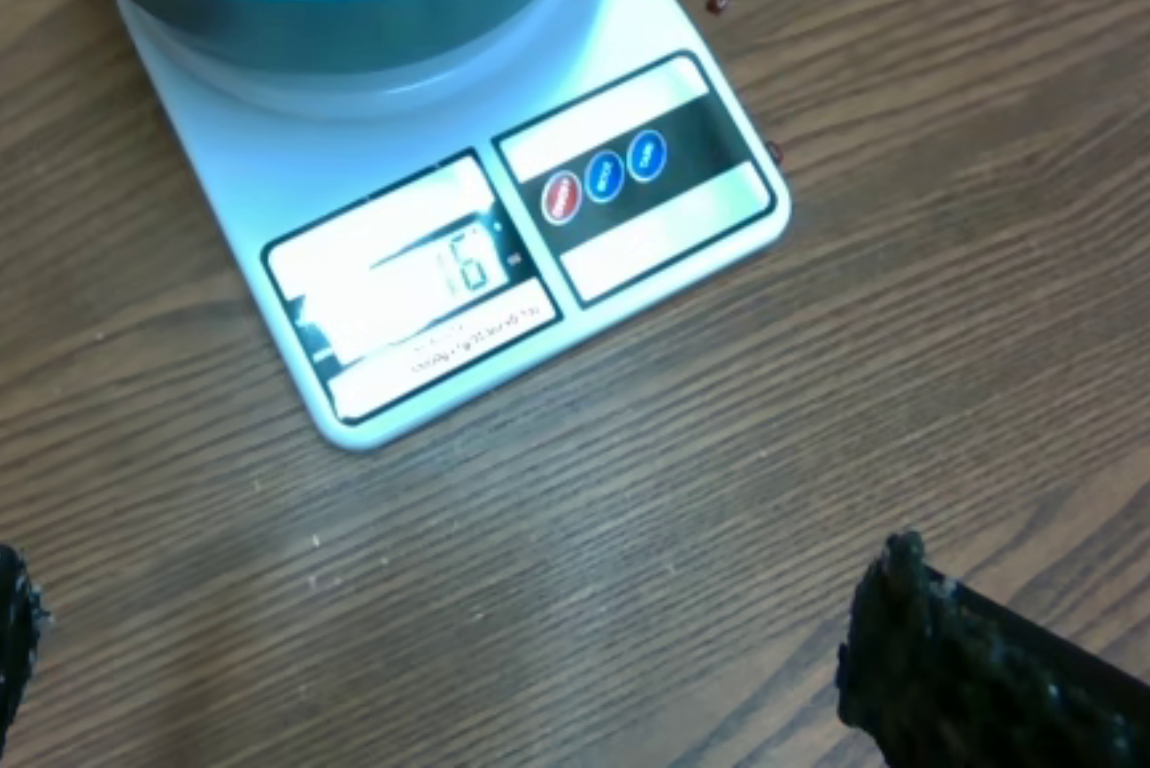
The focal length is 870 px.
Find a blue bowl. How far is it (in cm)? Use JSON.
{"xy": [357, 27], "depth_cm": 18.5}
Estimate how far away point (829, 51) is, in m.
0.283
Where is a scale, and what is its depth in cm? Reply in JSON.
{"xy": [474, 197], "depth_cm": 24.5}
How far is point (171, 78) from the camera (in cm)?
25.4
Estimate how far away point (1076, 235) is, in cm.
26.6
